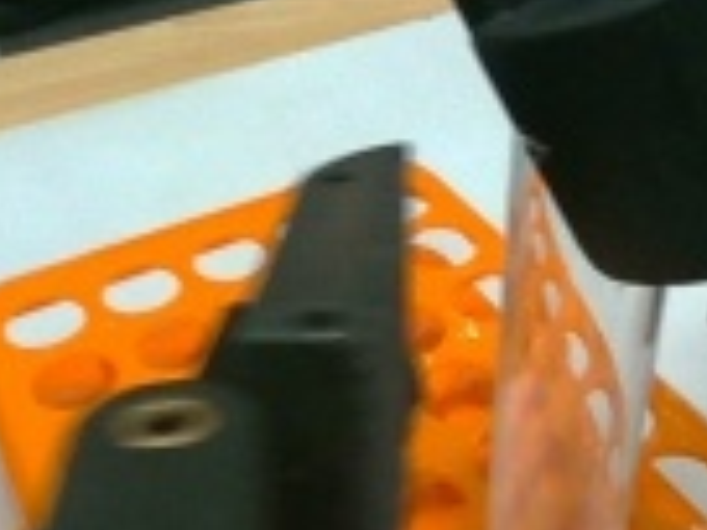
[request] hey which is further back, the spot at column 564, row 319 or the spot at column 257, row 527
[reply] The spot at column 564, row 319.
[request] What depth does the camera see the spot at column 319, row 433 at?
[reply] 0.083 m.
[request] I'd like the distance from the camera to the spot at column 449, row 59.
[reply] 0.455 m.
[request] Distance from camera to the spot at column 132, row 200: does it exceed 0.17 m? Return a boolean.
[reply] True
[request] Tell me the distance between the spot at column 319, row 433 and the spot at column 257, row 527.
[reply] 0.016 m.
